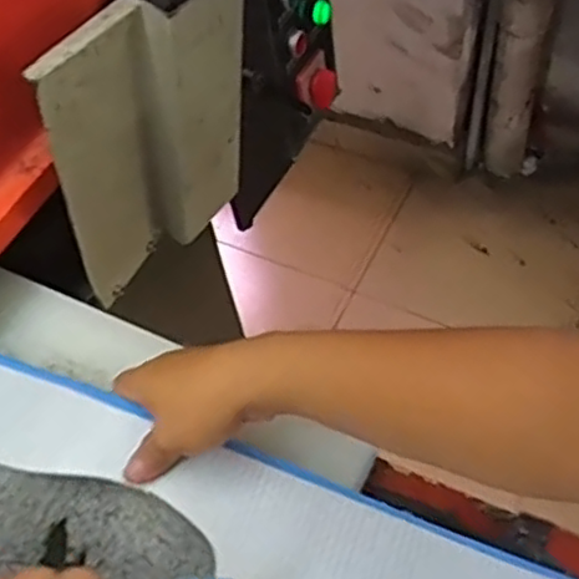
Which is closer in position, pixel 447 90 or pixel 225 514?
pixel 225 514

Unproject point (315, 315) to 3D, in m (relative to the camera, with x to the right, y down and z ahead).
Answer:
(0.066, 0.060, 1.918)

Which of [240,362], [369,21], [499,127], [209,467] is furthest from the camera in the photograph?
[499,127]

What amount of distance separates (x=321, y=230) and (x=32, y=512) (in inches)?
58.34

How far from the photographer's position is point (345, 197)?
1.995 metres

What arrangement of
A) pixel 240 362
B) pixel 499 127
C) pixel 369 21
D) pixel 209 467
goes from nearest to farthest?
pixel 240 362 < pixel 209 467 < pixel 369 21 < pixel 499 127

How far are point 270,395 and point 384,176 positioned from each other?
63.19 inches

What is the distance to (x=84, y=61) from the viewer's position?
1.640 ft

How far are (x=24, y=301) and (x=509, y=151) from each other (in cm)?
156.0

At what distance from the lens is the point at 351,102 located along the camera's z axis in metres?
1.946

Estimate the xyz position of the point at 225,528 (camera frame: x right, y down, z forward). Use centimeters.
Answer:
(-3.9, 14.6, 49.9)

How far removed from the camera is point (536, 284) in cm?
181.2

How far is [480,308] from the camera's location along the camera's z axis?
5.993ft

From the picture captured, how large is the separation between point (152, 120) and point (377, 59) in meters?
1.280

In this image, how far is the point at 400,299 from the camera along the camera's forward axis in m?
1.851

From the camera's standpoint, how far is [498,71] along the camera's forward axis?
1702 mm

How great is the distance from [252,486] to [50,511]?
140 millimetres

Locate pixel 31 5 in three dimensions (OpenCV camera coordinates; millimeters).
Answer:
(-190, -209, 555)

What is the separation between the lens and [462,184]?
78.07 inches

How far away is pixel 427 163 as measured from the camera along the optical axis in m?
1.995

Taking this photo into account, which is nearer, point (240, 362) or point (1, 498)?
point (240, 362)

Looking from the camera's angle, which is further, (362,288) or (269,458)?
(362,288)

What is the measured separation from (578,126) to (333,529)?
1705mm
